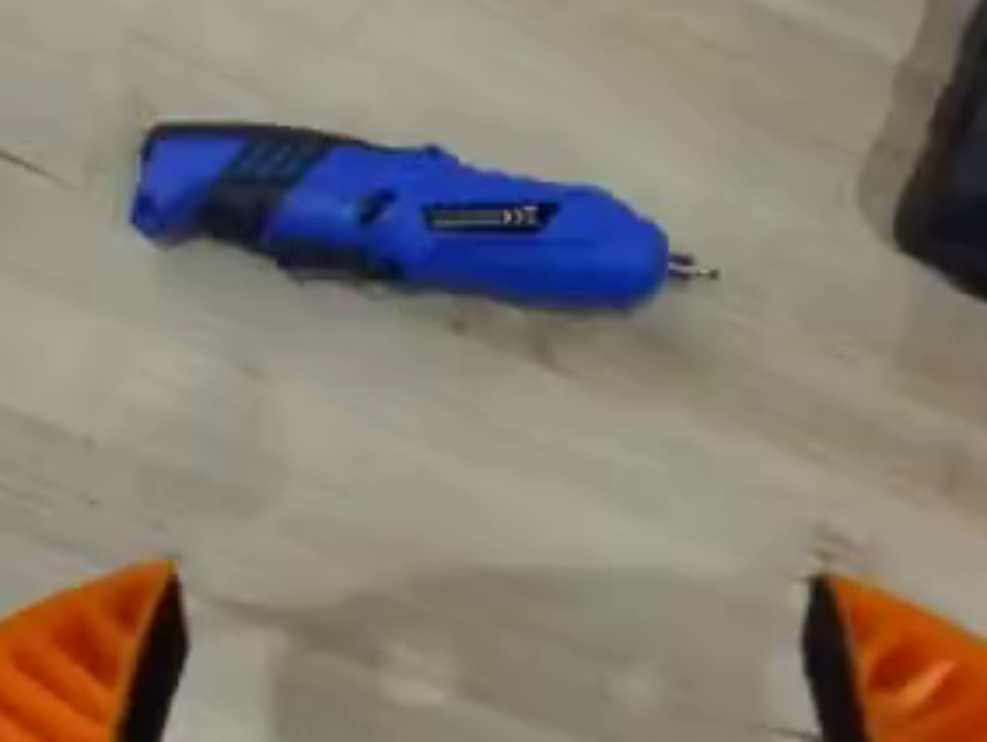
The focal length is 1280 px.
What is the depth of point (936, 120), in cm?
54.5
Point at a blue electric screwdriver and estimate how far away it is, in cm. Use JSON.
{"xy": [362, 211], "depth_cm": 47.4}
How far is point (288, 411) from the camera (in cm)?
50.7
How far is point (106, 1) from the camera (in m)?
0.51
